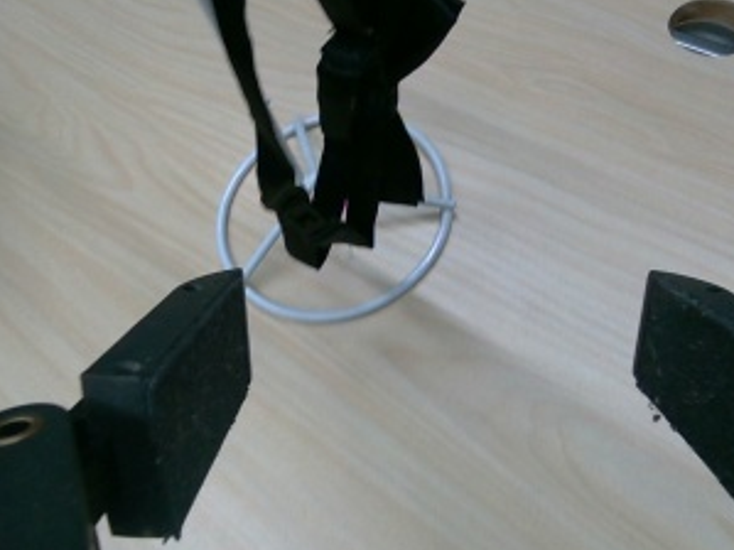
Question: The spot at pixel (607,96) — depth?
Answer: 0.300 metres.

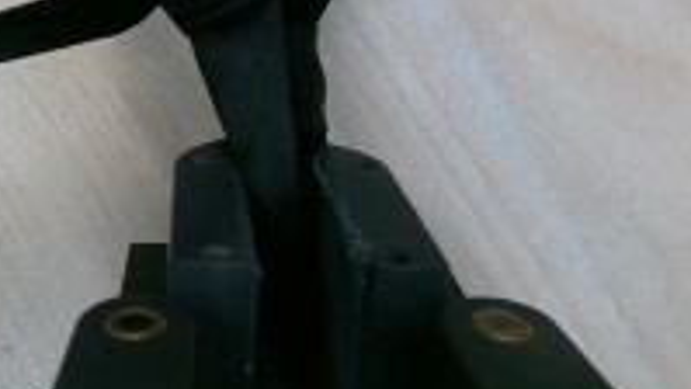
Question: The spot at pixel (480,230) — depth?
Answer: 0.126 metres.

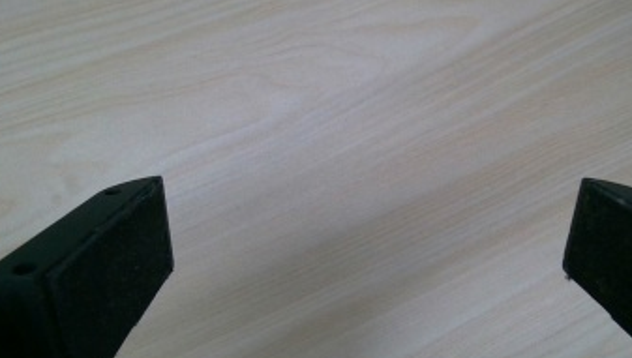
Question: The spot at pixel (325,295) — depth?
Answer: 0.176 metres.

